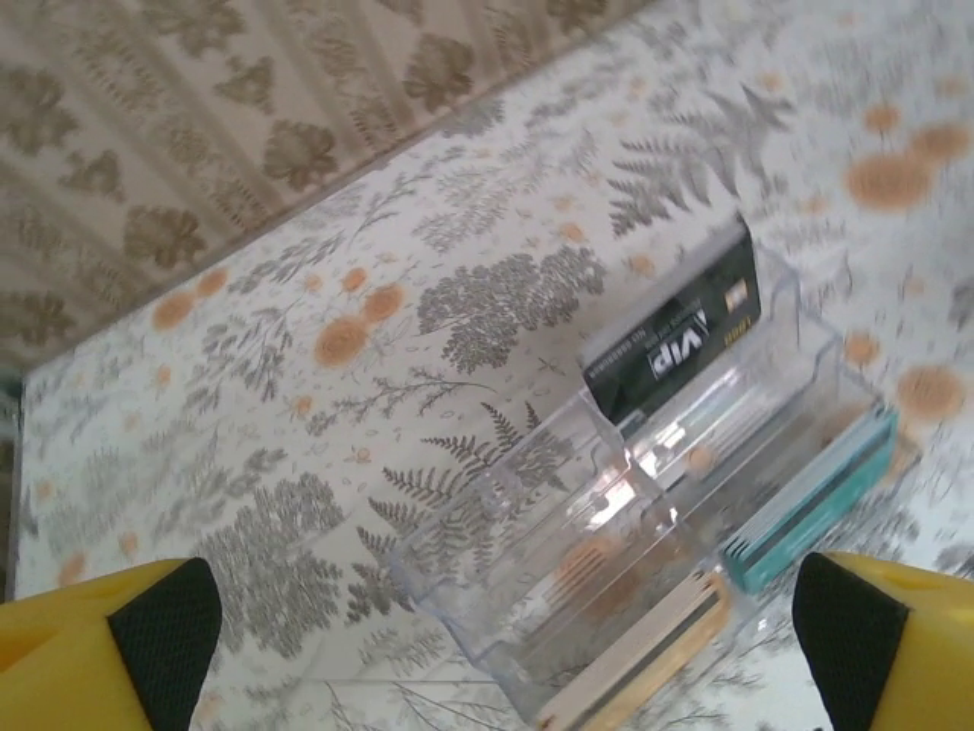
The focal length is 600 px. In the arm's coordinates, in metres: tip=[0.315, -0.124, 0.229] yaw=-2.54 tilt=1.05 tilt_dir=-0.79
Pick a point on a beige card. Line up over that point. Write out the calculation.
Beige card: at (639, 676)
Spot straight below the gripper: (631, 674)
Error right in the image ≈ 0.002 m
Error up in the image ≈ 0.000 m
Image right, in the arm's axes = (cos(yaw), sin(yaw)) = (cos(-2.54), sin(-2.54)) = (-0.824, -0.566)
Image up, in the arm's axes = (-sin(yaw), cos(yaw)) = (0.566, -0.824)
Move = error right · image right + error up · image up = 0.002 · (-0.824, -0.566) + 0.000 · (0.566, -0.824) = (-0.002, -0.001) m
Target = tip + move = (0.315, -0.124) + (-0.002, -0.001) = (0.313, -0.125) m
Distance to move = √((-0.002)² + (-0.001)²) = 0.002 m
Already lined up (within 0.02 m)? 0.002 < 0.02, so yes
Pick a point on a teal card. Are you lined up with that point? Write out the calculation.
Teal card: at (807, 504)
Spot straight below the gripper: (631, 674)
Error right in the image ≈ 0.078 m
Error up in the image ≈ 0.059 m
Image right, in the arm's axes = (cos(yaw), sin(yaw)) = (cos(-2.54), sin(-2.54)) = (-0.824, -0.566)
Image up, in the arm's axes = (-sin(yaw), cos(yaw)) = (0.566, -0.824)
Move = error right · image right + error up · image up = 0.078 · (-0.824, -0.566) + 0.059 · (0.566, -0.824) = (-0.031, -0.093) m
Target = tip + move = (0.315, -0.124) + (-0.031, -0.093) = (0.284, -0.217) m
Distance to move = √((-0.031)² + (-0.093)²) = 0.098 m
Lined up (within 0.02 m)? 0.098 ≥ 0.02, so no
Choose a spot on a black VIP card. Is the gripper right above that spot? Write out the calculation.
Black VIP card: at (670, 343)
Spot straight below the gripper: (631, 674)
Error right in the image ≈ 0.036 m
Error up in the image ≈ 0.112 m
Image right, in the arm's axes = (cos(yaw), sin(yaw)) = (cos(-2.54), sin(-2.54)) = (-0.824, -0.566)
Image up, in the arm's axes = (-sin(yaw), cos(yaw)) = (0.566, -0.824)
Move = error right · image right + error up · image up = 0.036 · (-0.824, -0.566) + 0.112 · (0.566, -0.824) = (0.034, -0.113) m
Target = tip + move = (0.315, -0.124) + (0.034, -0.113) = (0.349, -0.237) m
Distance to move = √(0.034² + (-0.113)²) = 0.118 m
Lined up (within 0.02 m)? 0.118 ≥ 0.02, so no
